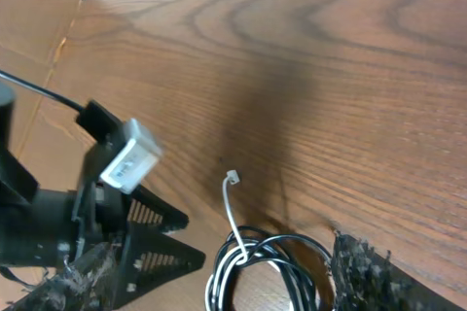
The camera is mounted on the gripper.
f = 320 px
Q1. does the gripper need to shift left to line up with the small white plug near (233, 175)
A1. no

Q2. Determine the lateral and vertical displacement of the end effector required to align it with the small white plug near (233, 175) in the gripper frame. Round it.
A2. Go 2cm right and 8cm down.

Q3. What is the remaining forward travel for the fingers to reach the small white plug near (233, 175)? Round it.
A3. Around 22cm to go.

